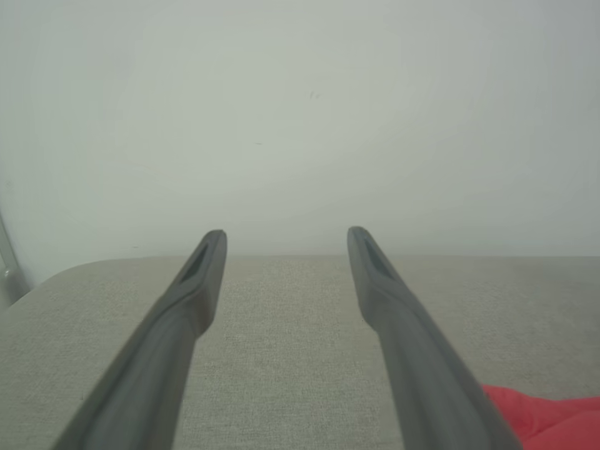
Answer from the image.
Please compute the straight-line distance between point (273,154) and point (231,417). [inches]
About 18.7 in

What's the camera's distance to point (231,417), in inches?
About 9.7 in

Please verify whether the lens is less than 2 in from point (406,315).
No

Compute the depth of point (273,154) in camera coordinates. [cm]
About 61.7 cm

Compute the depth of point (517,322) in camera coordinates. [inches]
About 13.8 in

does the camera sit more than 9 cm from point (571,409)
Yes

